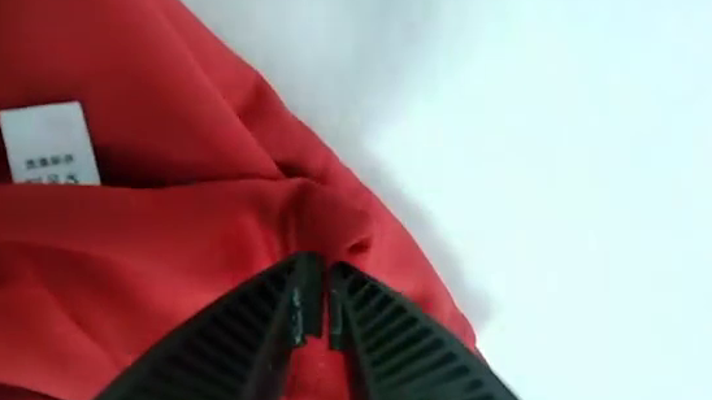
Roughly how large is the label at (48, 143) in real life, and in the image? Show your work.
True size ~ 1.7 cm
Opposite edges: (44, 105), (53, 181)
Apparent size = sqrt((53 - 44)**2 + (181 - 105)**2) = 77 px
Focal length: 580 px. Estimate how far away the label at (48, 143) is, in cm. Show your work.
Depth = focal length * true size / apparent size = 580 * 1.7 / 77 = 12.8 cm
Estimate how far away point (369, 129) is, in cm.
14.4
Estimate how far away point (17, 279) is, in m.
0.136
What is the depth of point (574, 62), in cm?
14.0
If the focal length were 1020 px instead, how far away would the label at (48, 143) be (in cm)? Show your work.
Depth = focal length * true size / apparent size = 1020 * 1.7 / 77 = 22.5 cm
